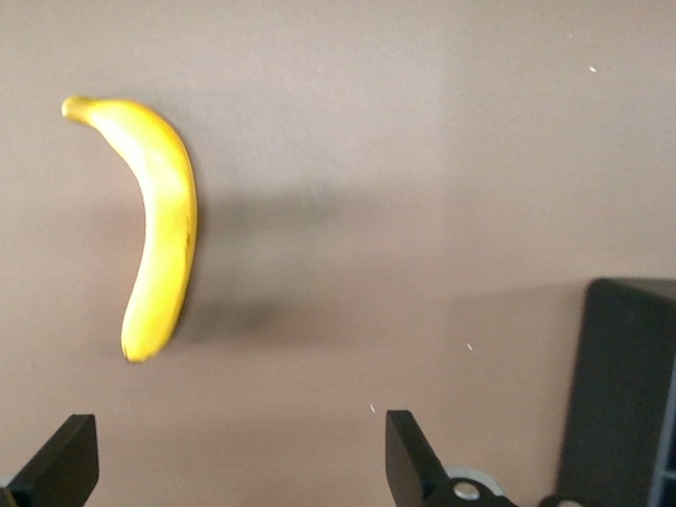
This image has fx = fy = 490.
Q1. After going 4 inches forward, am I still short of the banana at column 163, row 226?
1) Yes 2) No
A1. 1

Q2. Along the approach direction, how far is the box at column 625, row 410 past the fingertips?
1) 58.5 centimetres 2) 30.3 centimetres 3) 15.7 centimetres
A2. 3

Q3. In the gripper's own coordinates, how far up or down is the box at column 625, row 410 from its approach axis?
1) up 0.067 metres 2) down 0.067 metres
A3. 2

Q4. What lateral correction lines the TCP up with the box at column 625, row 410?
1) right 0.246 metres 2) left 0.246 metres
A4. 1

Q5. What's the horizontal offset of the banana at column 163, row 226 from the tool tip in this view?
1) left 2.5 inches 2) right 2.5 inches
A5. 1

